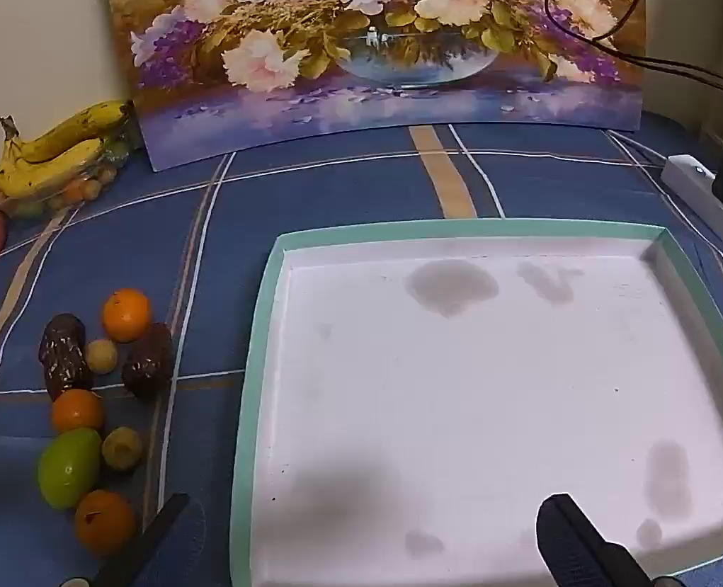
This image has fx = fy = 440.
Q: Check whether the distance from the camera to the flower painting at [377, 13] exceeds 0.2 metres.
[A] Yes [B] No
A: A
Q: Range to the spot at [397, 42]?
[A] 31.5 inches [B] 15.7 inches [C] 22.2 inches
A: B
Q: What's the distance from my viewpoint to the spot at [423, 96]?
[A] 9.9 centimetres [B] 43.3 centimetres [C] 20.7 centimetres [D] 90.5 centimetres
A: B
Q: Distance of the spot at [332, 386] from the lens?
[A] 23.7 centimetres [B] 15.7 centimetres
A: A
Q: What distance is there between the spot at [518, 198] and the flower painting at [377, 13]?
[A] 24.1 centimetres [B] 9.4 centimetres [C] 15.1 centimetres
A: A
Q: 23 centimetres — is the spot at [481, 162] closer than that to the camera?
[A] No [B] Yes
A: A
